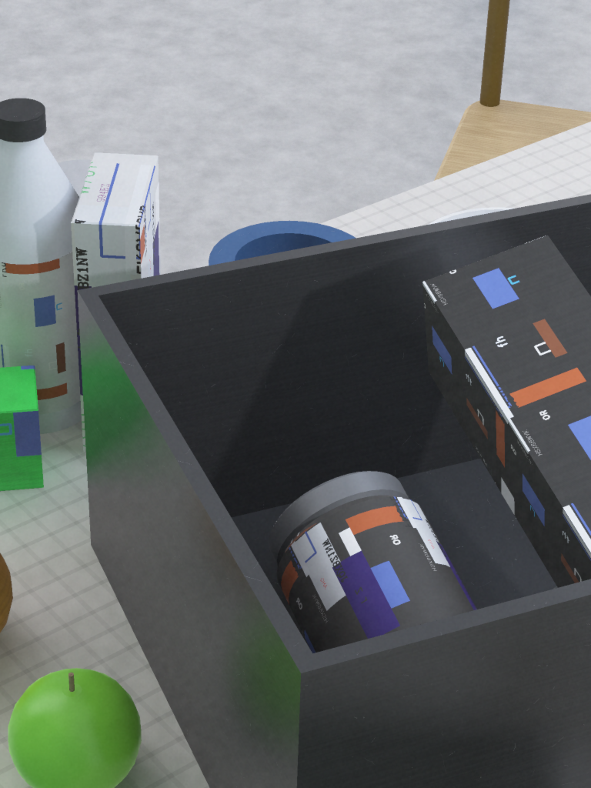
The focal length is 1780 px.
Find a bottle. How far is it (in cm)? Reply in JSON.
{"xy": [38, 264], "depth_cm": 102.8}
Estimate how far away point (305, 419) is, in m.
1.011
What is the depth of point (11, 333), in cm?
105.5
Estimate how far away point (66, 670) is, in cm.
85.1
